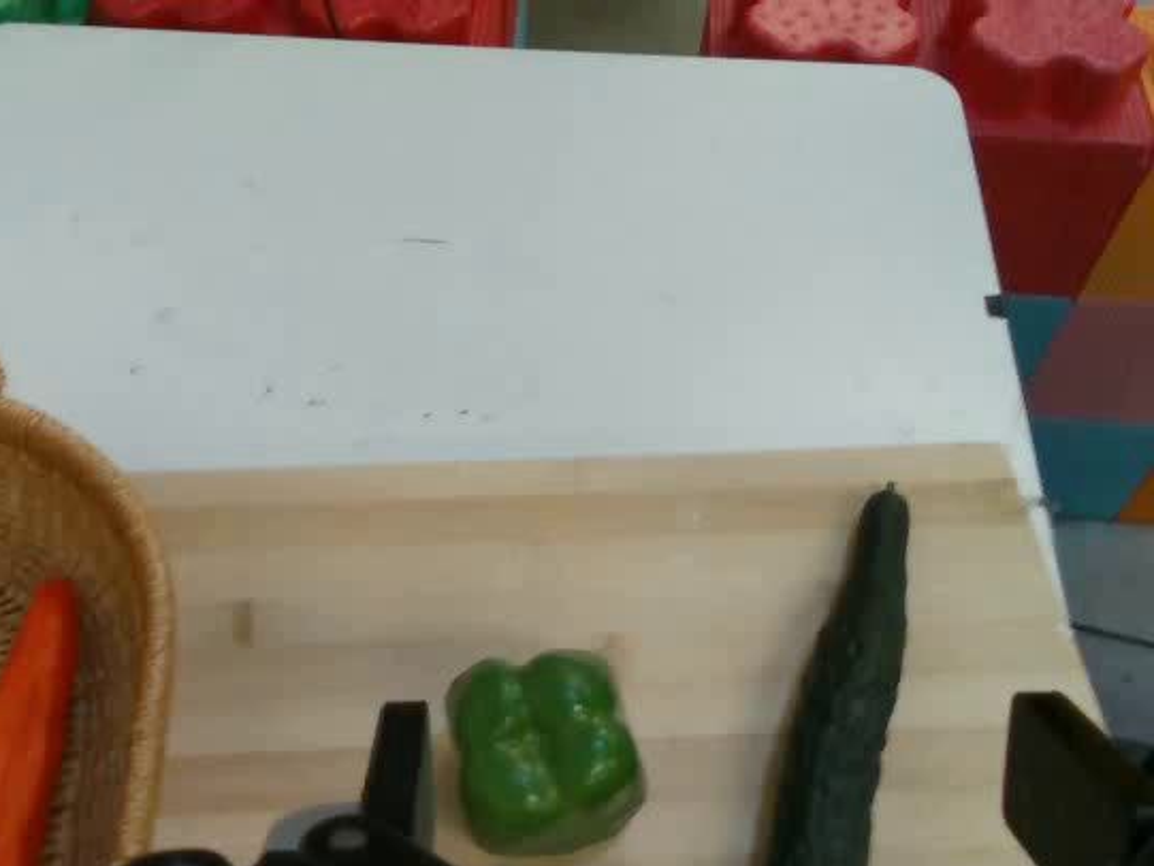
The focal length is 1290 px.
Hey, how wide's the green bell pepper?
6 centimeters
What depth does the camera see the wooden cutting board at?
53 centimeters
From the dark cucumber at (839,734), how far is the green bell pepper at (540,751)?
13 centimeters
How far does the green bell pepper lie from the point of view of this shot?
41 centimeters
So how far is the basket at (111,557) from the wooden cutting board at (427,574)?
13 centimeters
